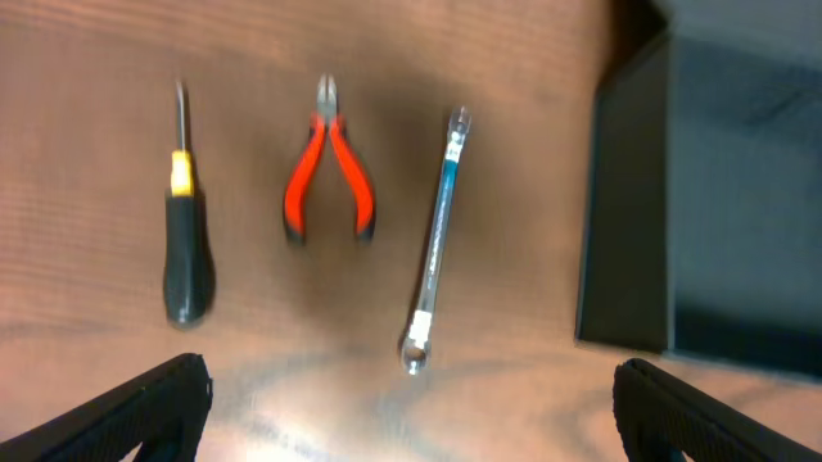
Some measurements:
Operator: If the image were flipped top-to-bottom, would the wrench at [415, 347] lie to the right or left of the screwdriver at [189, 267]?
(A) right
(B) left
Robot: A
Operator: If a tool sweeps the screwdriver at [189, 267] leftward in the camera image, does the screwdriver at [189, 267] get closer to the wrench at [415, 347]?
(A) no
(B) yes
Robot: A
